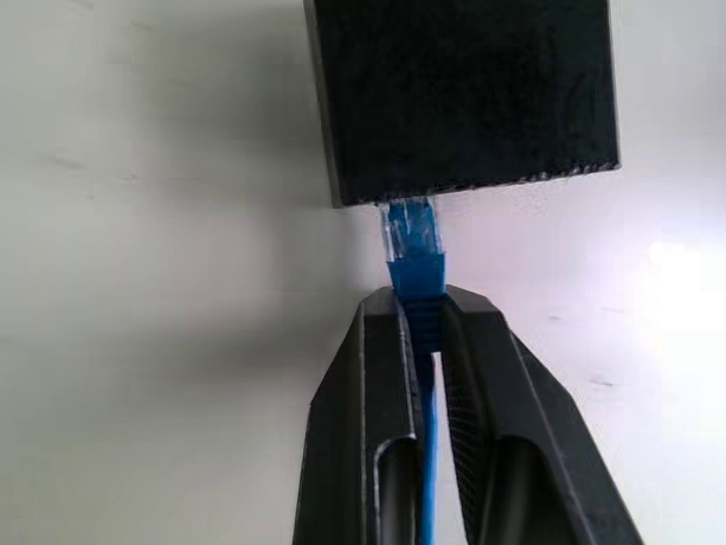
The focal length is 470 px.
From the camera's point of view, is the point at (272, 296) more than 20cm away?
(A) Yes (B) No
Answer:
B
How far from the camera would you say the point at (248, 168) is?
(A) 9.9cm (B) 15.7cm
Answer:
A
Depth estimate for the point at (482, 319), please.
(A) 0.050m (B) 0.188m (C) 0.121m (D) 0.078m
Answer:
D
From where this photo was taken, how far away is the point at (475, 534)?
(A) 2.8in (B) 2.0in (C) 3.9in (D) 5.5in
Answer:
A
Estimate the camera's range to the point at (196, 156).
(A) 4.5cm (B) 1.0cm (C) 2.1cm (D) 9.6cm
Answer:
D
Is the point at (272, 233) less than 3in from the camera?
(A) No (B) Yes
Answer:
A
